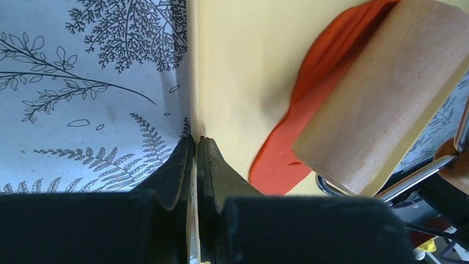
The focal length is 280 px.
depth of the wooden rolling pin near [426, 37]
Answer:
124 millimeters
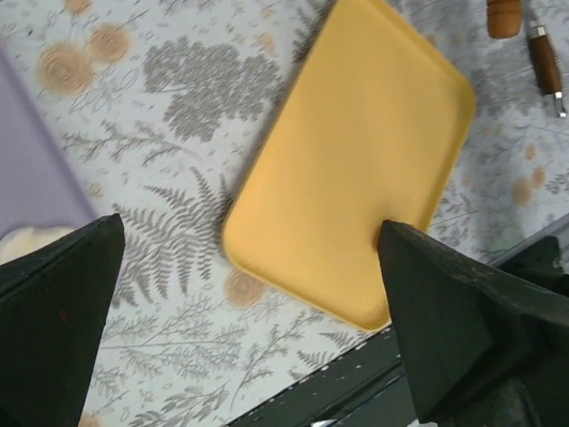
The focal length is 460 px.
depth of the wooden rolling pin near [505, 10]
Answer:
422 millimeters
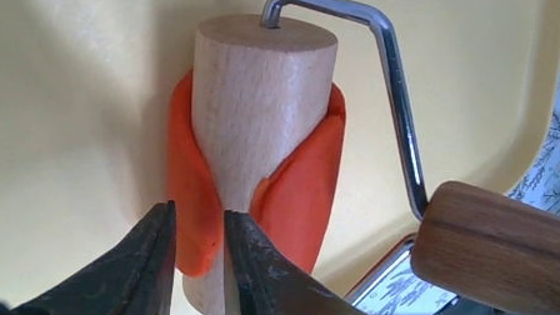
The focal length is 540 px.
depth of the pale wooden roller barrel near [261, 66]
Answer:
138 millimeters
